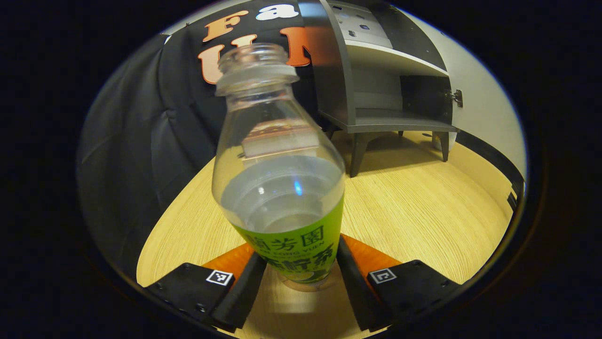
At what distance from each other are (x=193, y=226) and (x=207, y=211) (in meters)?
0.05

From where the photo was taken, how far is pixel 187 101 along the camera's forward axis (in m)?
0.58

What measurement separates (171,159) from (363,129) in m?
0.85

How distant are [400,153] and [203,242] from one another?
0.56m

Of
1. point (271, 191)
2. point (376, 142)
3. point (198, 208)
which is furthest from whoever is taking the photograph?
point (376, 142)

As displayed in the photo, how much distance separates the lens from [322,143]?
2.55 inches

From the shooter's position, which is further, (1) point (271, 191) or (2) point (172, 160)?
(2) point (172, 160)

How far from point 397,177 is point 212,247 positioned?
15.82 inches

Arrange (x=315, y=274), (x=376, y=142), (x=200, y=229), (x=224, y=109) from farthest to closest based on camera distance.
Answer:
(x=224, y=109) > (x=376, y=142) > (x=200, y=229) > (x=315, y=274)

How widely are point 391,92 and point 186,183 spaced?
110.3 centimetres

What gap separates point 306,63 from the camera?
1.693 ft

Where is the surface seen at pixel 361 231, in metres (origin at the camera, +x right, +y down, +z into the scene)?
(0.090, 0.098, 0.192)

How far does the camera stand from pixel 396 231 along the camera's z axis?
17.5cm

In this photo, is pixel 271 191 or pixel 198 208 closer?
pixel 271 191

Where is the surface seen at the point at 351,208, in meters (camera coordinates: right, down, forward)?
(0.087, 0.070, 0.239)

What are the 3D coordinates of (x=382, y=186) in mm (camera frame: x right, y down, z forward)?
(168, 32, 276)

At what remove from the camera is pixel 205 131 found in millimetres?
702

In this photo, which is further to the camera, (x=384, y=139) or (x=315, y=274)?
(x=384, y=139)

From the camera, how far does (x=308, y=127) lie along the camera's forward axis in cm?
6.2

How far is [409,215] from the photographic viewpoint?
19.3 cm

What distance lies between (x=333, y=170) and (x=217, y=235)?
251mm

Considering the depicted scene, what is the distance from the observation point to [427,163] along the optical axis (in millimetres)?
321

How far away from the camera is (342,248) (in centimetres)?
10.7
